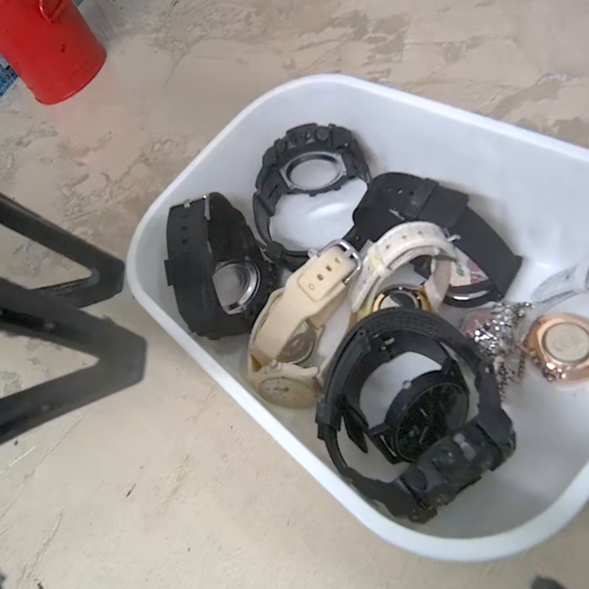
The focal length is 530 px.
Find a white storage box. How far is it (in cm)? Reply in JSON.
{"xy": [568, 203], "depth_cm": 23.5}
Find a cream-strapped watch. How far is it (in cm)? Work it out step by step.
Pixel: (417, 239)
Endpoints: (356, 274), (464, 261)
Span in pixels = sqrt((464 - 356)^2 + (274 - 261)^2) = 109 px
True span ≈ 5.0 cm
Distance from the camera = focal length * true span / span in pixels = 530 * 5.0 / 109 = 24.3 cm
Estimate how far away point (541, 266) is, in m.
0.267
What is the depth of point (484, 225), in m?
0.254
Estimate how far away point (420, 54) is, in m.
0.390
